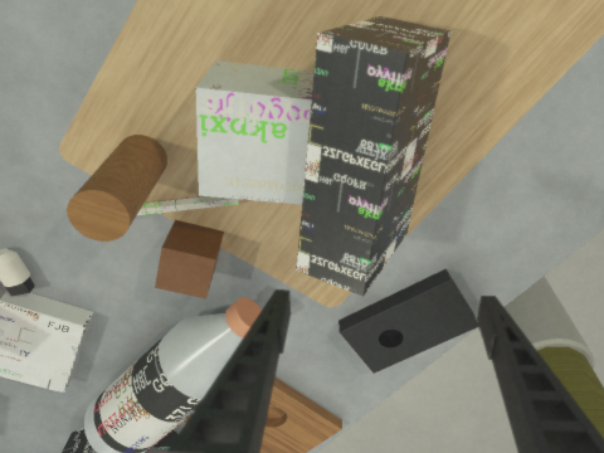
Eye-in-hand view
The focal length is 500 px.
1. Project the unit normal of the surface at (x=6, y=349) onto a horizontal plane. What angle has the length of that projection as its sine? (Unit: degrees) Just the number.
0
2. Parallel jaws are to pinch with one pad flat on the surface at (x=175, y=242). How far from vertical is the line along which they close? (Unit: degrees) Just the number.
90
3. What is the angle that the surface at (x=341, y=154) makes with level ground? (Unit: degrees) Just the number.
27
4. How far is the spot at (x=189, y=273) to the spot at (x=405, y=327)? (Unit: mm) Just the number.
188
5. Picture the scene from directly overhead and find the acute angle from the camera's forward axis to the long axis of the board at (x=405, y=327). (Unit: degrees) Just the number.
53
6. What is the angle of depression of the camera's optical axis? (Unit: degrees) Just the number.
58
